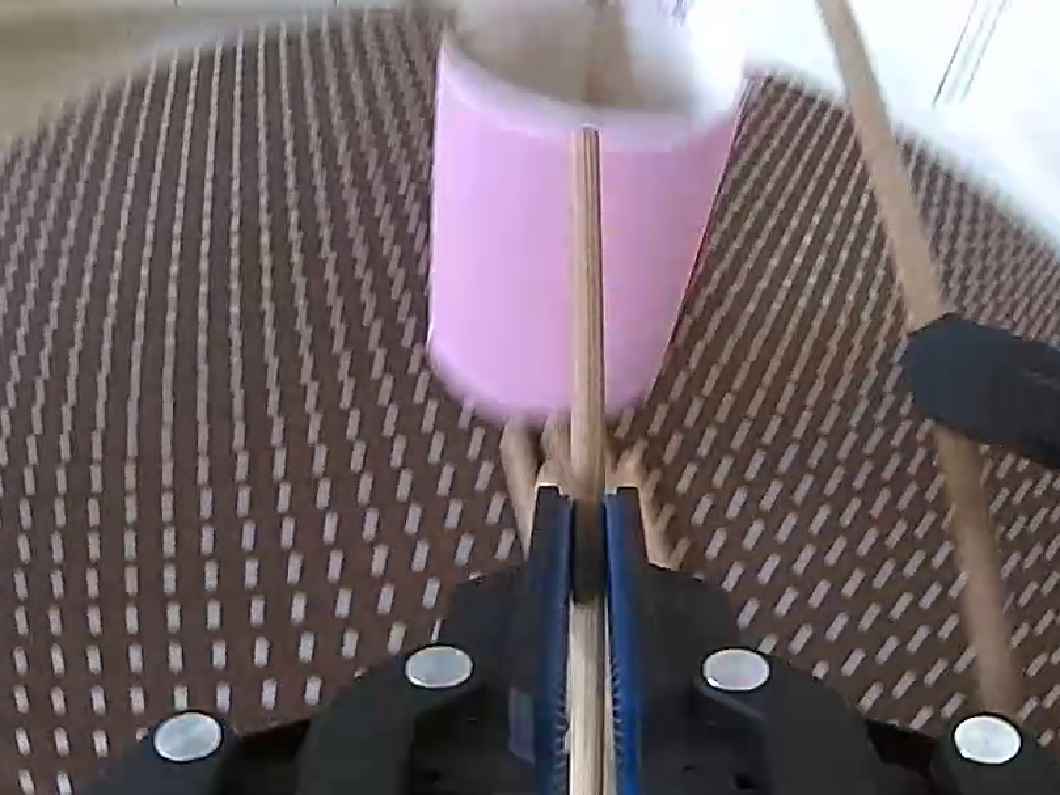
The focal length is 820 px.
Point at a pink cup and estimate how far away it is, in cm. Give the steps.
Position in the image: (519, 250)
Endpoints: (434, 202), (707, 222)
Apparent size = √((707 − 434)² + (222 − 202)²) = 274 px
True size ≈ 7.5 cm
Distance from the camera = focal length × true size ÷ apparent size = 820 × 7.5 ÷ 274 = 22.4 cm
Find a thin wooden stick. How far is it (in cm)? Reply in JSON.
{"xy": [1000, 688], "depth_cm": 14.6}
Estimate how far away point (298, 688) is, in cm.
18.4
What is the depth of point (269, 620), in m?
0.195
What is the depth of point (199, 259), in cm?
27.9
